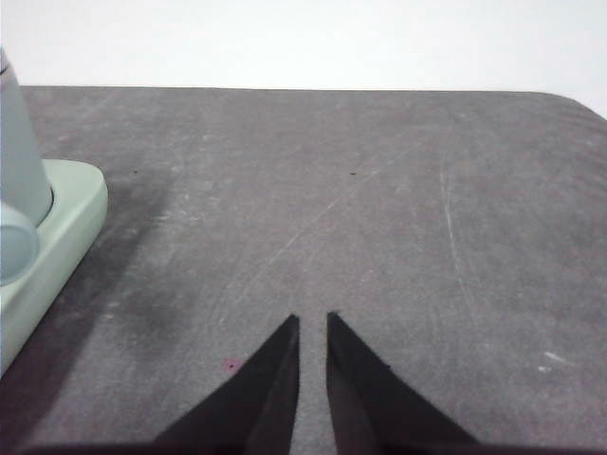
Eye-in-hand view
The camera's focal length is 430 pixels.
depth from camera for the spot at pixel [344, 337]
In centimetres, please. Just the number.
10.4
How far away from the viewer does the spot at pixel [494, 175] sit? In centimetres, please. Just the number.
45.2
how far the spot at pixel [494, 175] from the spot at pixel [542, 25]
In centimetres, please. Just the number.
32.3
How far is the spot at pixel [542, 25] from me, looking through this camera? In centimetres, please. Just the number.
61.9
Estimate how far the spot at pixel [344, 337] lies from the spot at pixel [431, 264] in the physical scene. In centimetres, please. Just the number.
23.8
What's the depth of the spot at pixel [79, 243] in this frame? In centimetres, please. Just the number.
27.8
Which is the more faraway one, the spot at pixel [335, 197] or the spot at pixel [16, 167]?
spot at pixel [335, 197]
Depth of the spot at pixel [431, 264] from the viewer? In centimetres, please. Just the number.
32.7
